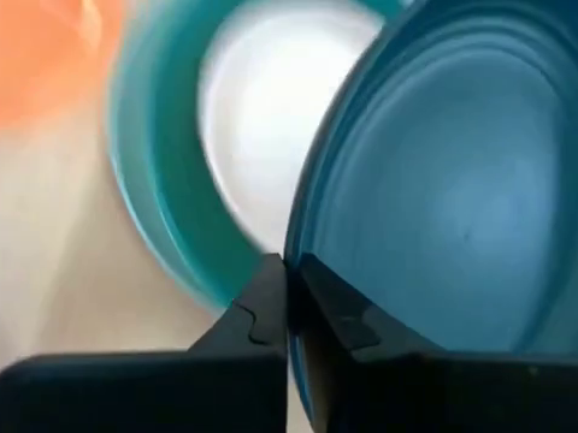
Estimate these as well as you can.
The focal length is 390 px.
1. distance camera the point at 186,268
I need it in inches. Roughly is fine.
8 inches
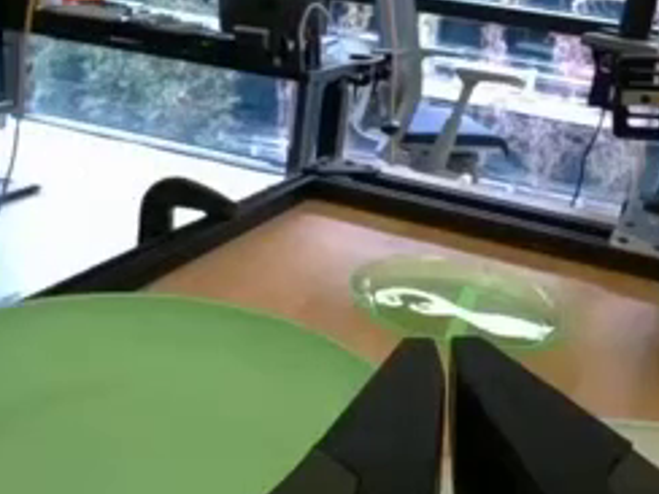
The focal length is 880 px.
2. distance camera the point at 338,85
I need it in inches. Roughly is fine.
95 inches
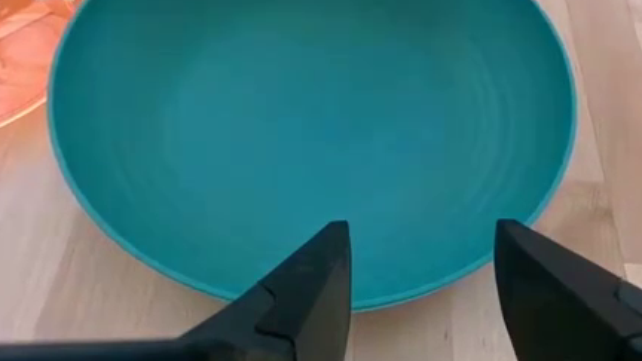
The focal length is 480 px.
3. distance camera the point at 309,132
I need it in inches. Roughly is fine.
10 inches
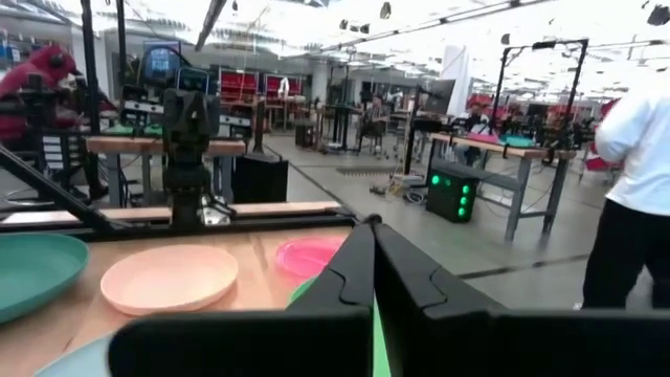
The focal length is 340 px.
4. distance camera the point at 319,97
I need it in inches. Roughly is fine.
213 inches
